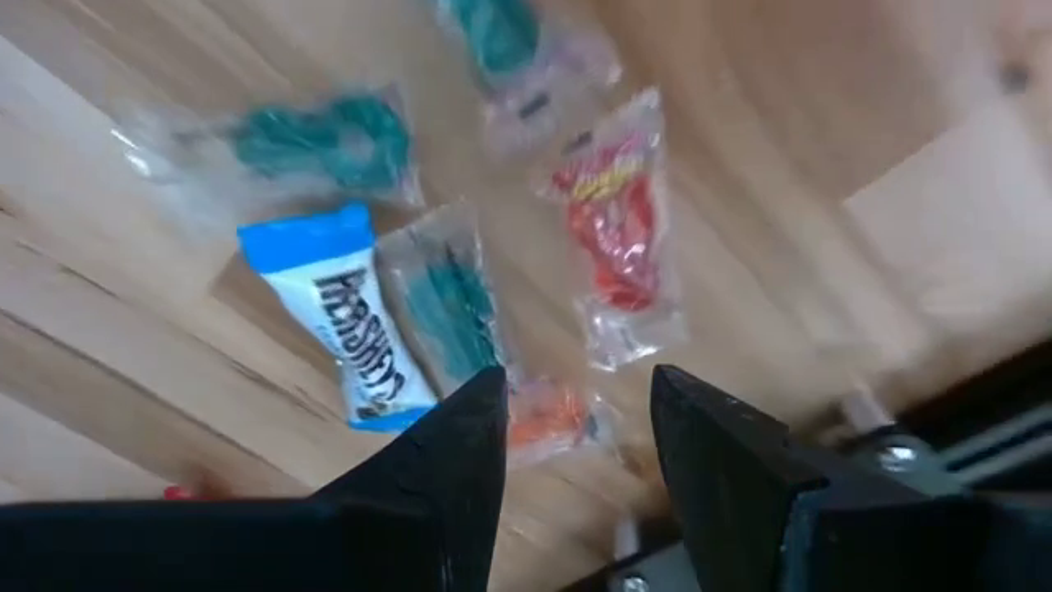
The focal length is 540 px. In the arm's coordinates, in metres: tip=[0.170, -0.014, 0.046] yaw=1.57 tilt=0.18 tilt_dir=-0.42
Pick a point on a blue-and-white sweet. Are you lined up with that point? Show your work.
Blue-and-white sweet: pixel (355, 321)
Where the gripper would land: (587, 254)
Error right in the image ≈ -0.066 m
Error up in the image ≈ -0.012 m
Image right, in the arm's axes = (cos(yaw), sin(yaw)) = (cos(1.57), sin(1.57)) = (0.001, 1.000)
Image up, in the arm's axes = (-sin(yaw), cos(yaw)) = (-1.000, 0.001)
Move = error right × image right + error up × image up = -0.066 × (0.001, 1.000) + (-0.012) × (-1.000, 0.001) = (0.012, -0.066) m
Target = tip + move = (0.170, -0.014) + (0.012, -0.066) = (0.182, -0.080) m
Length of the move = √(0.012² + (-0.066)²) = 0.067 m
Lined up (within 0.02 m)? 0.067 ≥ 0.02, so no
